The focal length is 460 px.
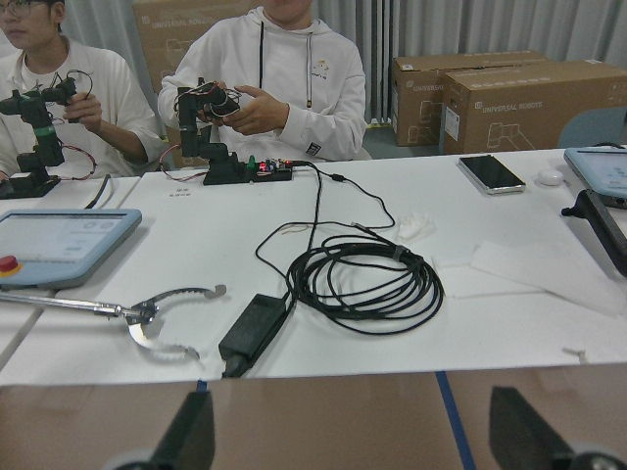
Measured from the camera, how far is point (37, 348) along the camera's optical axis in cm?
62.4

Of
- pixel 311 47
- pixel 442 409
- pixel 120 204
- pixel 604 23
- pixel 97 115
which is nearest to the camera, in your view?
pixel 442 409

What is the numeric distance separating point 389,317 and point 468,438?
9.51 inches

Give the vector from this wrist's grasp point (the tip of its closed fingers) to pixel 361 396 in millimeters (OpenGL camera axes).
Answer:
(33, -97, -277)

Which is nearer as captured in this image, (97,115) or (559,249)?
(559,249)

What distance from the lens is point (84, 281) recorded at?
73.1 centimetres

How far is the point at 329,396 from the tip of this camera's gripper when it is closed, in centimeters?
29.5

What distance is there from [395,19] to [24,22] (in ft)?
7.811

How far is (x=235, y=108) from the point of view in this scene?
1.053 m

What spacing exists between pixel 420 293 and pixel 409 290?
0.054ft

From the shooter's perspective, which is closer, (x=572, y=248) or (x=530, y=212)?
(x=572, y=248)

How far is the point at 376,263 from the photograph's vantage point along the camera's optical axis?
0.728 m

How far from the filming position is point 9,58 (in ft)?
4.220

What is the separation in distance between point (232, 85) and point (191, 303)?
833mm

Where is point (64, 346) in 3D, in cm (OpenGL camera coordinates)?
(-34.5, -15.3, -62.4)

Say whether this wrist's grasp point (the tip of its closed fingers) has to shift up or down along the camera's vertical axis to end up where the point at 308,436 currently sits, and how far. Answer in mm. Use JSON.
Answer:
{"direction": "down", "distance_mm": 121}

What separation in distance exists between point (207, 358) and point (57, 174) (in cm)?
77.8

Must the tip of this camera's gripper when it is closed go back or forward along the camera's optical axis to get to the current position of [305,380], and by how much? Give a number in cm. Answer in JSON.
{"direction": "forward", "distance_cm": 29.6}

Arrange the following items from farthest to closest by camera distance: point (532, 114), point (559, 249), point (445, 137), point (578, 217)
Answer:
1. point (445, 137)
2. point (532, 114)
3. point (578, 217)
4. point (559, 249)

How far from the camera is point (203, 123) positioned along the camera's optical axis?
105.6cm

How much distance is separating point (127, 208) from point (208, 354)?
48.4cm

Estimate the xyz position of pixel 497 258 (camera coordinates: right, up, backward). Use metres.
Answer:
(0.288, -0.038, -0.722)

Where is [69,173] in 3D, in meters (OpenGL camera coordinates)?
(-0.618, 0.154, -1.141)

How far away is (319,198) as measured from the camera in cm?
93.0

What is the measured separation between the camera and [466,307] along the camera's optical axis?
2.094 feet

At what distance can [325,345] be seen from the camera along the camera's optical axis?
0.597 meters

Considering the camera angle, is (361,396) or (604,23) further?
(604,23)
